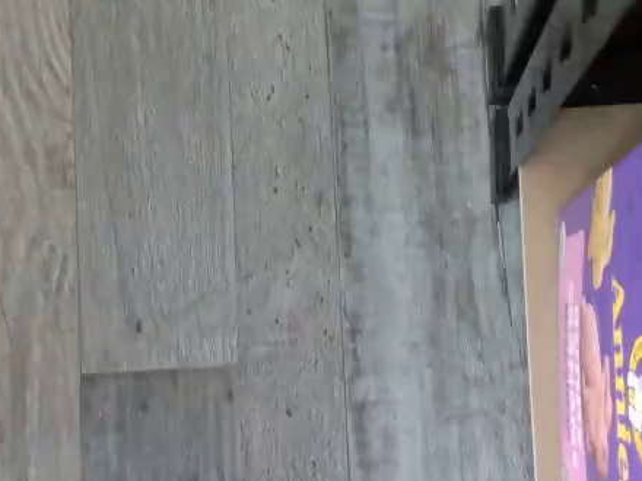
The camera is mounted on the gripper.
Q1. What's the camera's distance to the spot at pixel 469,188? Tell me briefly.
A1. Relative to the camera, the spot at pixel 469,188 sits at a depth of 47.4 cm.

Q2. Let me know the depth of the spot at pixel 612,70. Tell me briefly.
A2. The spot at pixel 612,70 lies at roughly 36.4 cm from the camera.

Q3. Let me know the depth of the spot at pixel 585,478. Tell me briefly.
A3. Measured from the camera, the spot at pixel 585,478 is 30.9 cm away.

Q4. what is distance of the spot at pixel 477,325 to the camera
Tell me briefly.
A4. The camera sees the spot at pixel 477,325 at a depth of 46.5 cm.

